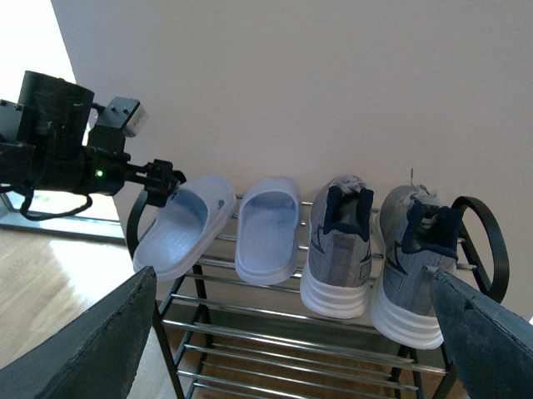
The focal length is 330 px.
My fingers need to get to the grey sneaker at (334, 284). Left or right, up or down, forward or back, by how much each? In inches, please. Move 2.6 inches to the right, 7.4 inches down and 7.6 inches forward.
